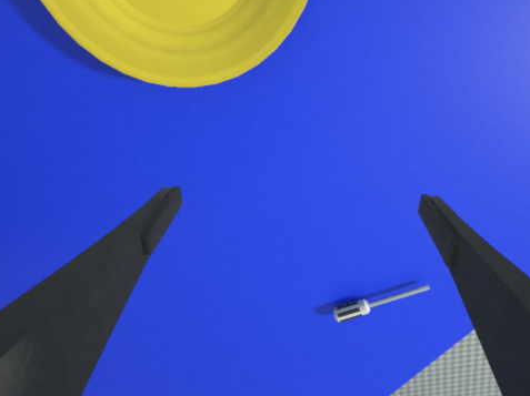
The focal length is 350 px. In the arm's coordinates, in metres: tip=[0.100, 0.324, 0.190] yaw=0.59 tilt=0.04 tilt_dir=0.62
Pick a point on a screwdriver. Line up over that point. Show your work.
Screwdriver: pixel (363, 305)
Where the gripper would land: (294, 68)
Error right in the image: about 0.083 m
Error up in the image: about -0.261 m
Image right, in the arm's axes = (cos(yaw), sin(yaw)) = (cos(0.59), sin(0.59)) = (0.831, 0.556)
Image up, in the arm's axes = (-sin(yaw), cos(yaw)) = (-0.556, 0.831)
Move = error right * image right + error up * image up = 0.083 * (0.831, 0.556) + (-0.261) * (-0.556, 0.831) = (0.214, -0.171) m
Goal = tip + move = (0.100, 0.324) + (0.214, -0.171) = (0.314, 0.153) m
Length of the move = sqrt(0.214^2 + (-0.171)^2) = 0.274 m
Lined up before moving (within 0.02 m)? 0.274 >= 0.02, so no
